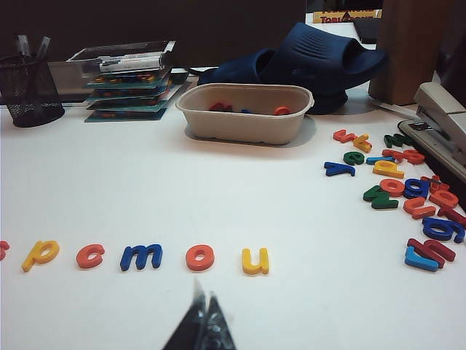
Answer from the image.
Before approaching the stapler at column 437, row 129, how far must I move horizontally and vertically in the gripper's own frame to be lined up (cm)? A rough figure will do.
right by 25 and down by 8
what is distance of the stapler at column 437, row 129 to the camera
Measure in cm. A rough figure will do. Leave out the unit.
41
